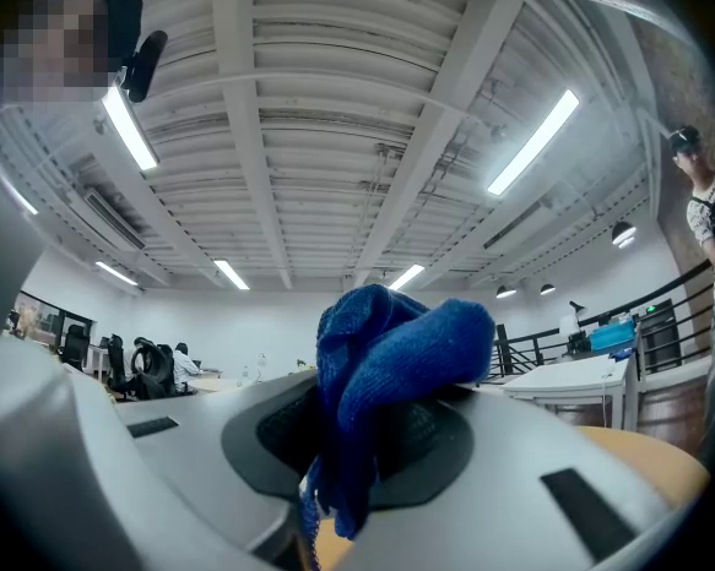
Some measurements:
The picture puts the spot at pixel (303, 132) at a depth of 1.29 metres.
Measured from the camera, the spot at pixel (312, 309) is 3.81 metres away.
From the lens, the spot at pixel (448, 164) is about 1.70 metres away.
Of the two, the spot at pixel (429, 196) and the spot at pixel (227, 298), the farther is the spot at pixel (227, 298).
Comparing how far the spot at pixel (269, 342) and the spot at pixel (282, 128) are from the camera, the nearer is the spot at pixel (282, 128).
